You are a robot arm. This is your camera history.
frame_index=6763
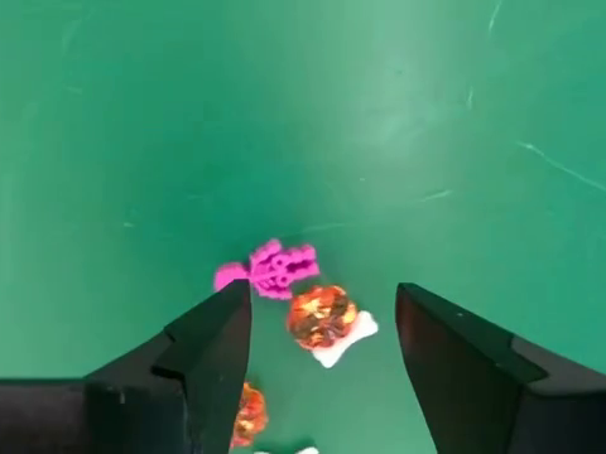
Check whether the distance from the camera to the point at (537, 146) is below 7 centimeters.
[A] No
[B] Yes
A
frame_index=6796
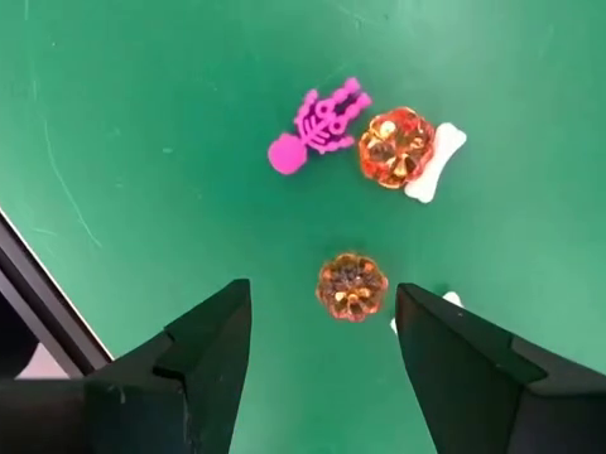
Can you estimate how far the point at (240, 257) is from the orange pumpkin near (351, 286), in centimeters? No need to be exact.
4 centimeters
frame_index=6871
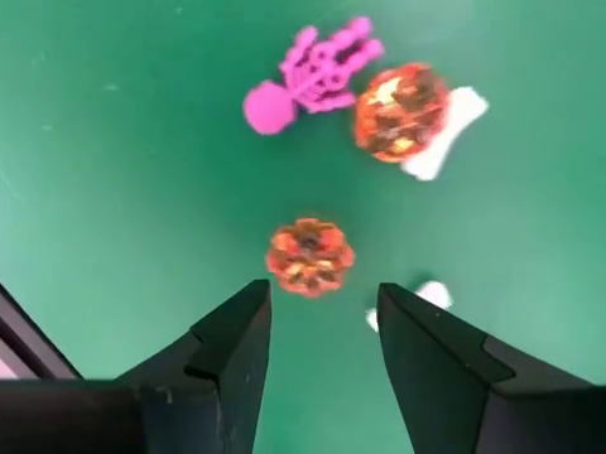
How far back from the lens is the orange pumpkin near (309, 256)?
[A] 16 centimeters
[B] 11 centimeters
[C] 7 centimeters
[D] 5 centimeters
B
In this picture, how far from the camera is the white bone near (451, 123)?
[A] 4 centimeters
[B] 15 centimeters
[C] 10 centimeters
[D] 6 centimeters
C
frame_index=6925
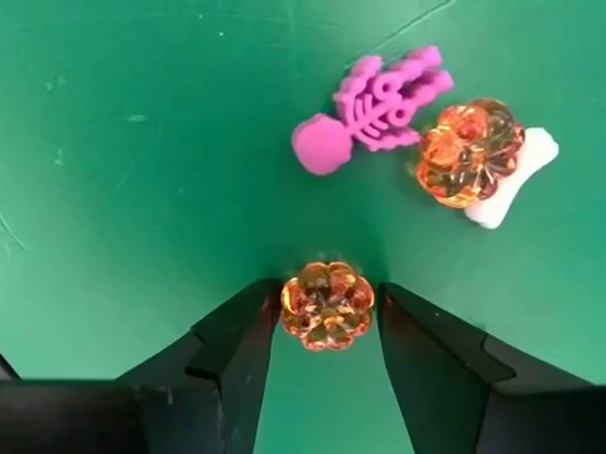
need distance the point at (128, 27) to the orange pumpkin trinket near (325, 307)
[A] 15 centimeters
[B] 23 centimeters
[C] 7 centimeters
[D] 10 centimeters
C
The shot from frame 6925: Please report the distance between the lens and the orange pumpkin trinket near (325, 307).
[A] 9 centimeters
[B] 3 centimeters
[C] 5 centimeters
A
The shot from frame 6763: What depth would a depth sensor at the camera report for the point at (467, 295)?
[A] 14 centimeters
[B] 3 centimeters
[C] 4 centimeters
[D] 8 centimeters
A
